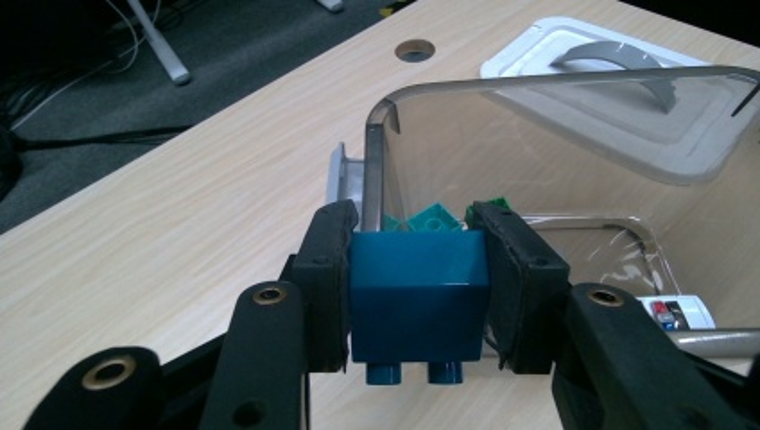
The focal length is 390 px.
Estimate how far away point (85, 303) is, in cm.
32.4
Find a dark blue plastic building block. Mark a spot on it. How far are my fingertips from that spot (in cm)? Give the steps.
Where the fingertips would meet: at (412, 241), depth: about 11.4 cm
Dark blue plastic building block: at (418, 292), depth: about 9.1 cm
Forward = object depth - fingertip depth = 9.1 - 11.4 = -2.3 cm
Right of the fingertips: about -0.1 cm
Down from the fingertips: about 1.1 cm
Straight-line distance = sqrt(forward^2 + right^2 + down^2) = sqrt((-2.3)^2 + (-0.1)^2 + 1.1^2) = 2.6 cm
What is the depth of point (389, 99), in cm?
23.7
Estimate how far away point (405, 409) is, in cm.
25.7
